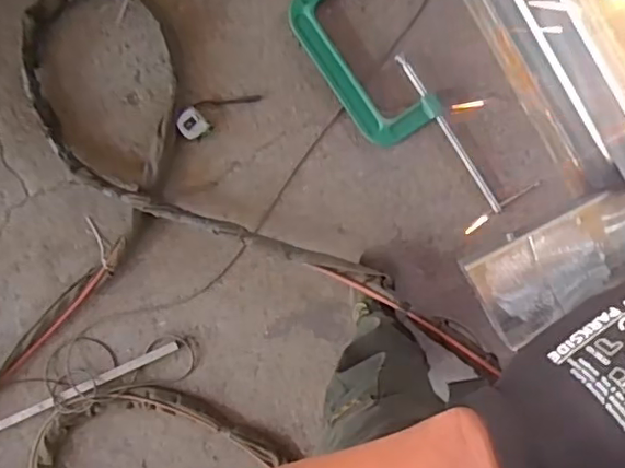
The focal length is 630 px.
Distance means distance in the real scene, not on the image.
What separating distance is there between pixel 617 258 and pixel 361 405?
388mm

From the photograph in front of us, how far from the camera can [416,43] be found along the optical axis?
3.919 ft

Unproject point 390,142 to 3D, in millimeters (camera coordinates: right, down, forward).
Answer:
(140, -165, 1208)

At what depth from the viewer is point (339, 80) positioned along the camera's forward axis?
1.208 metres

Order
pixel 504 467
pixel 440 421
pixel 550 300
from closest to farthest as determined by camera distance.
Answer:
pixel 504 467 < pixel 440 421 < pixel 550 300

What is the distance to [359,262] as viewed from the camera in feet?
3.958

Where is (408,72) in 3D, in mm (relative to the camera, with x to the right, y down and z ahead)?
(170, -287, 1197)

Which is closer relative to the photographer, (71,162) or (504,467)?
(504,467)

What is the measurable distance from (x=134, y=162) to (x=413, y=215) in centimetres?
55.2

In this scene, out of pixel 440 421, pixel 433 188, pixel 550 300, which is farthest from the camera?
pixel 433 188

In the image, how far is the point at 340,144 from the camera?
4.025 feet

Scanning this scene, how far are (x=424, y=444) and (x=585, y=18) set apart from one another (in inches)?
8.27

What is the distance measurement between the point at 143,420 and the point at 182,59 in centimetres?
73.3

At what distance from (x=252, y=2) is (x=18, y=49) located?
48.1 cm

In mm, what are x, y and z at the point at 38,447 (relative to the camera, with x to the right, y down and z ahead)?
(-589, 460, 1286)

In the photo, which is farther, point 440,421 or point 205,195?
point 205,195

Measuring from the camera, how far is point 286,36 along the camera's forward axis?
4.021 ft

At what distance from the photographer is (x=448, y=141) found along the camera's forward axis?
1195mm

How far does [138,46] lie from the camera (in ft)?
4.065

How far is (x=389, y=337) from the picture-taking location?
1.026m

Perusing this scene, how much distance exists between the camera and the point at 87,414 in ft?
4.217

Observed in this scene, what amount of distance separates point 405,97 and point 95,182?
0.605 metres

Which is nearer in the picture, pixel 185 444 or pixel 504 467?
pixel 504 467
